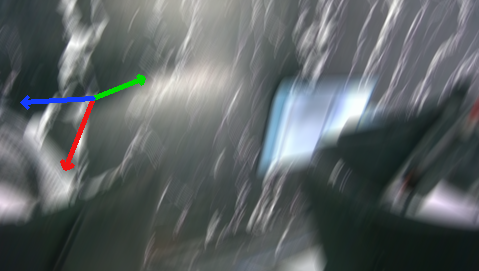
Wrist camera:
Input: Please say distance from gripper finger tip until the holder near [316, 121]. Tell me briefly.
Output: Approximately 183 mm.
